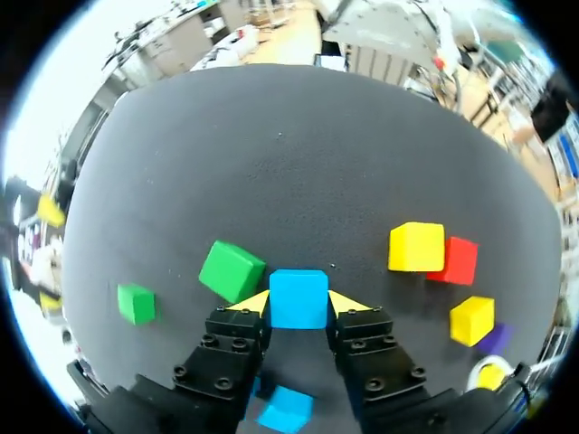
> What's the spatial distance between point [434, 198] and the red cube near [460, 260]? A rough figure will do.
6 cm
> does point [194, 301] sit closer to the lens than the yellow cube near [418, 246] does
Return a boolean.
false
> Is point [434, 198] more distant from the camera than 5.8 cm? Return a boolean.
true
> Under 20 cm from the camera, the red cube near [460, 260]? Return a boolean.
true
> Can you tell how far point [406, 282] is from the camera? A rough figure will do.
12 cm
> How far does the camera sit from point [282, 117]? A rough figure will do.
16 cm
